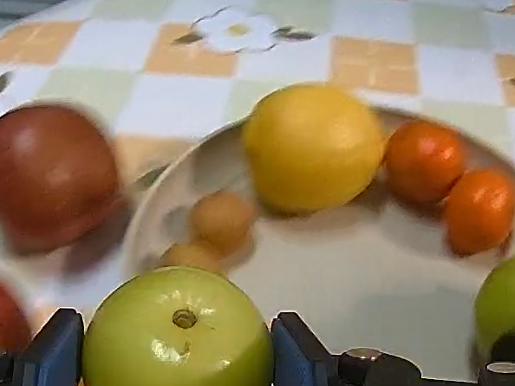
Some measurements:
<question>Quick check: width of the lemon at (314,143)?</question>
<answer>61 millimetres</answer>
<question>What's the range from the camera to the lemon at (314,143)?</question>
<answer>262 millimetres</answer>
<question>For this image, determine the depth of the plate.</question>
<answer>270 millimetres</answer>
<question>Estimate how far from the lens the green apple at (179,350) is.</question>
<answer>133 millimetres</answer>
